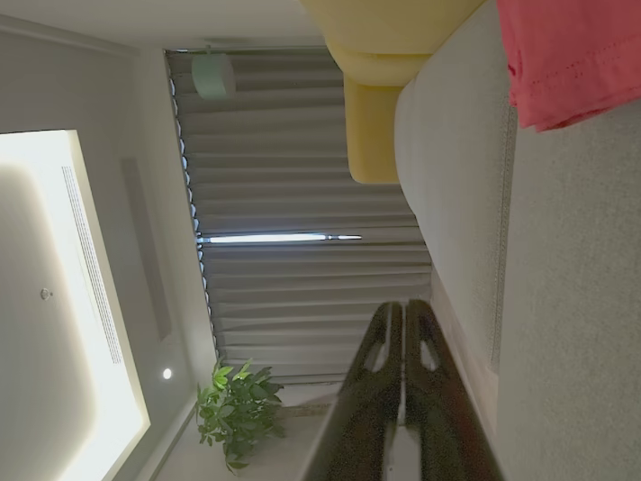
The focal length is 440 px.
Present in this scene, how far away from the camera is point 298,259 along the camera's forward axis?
156.18 inches

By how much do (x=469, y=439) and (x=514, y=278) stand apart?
1.039 ft

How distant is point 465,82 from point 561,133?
42.4 cm

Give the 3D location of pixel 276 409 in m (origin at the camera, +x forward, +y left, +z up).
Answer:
(3.630, 0.355, -1.379)

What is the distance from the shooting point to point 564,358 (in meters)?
0.23

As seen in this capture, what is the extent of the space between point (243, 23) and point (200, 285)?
7.429 feet

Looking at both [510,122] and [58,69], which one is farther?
[58,69]

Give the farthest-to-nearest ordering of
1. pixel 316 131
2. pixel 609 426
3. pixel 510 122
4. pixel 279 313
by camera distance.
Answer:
pixel 279 313 → pixel 316 131 → pixel 510 122 → pixel 609 426

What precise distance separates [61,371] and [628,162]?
10.833 feet

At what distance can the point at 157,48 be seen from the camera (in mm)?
3584

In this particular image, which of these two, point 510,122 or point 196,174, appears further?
point 196,174

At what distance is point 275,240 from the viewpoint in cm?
394.2

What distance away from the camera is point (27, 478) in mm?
2537

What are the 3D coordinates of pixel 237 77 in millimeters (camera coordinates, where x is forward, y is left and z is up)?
(3631, 609, 1223)

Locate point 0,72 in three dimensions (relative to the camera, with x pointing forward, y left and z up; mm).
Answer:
(2537, 1579, 831)

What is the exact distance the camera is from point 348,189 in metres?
3.74

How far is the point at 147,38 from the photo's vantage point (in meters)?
3.10

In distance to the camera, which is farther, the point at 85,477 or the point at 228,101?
the point at 228,101

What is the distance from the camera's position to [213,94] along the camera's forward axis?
3.21 m

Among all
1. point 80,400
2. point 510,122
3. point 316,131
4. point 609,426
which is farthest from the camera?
point 316,131

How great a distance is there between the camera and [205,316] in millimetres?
4181

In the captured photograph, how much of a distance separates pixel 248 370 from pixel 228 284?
824mm

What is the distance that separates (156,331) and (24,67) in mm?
2068
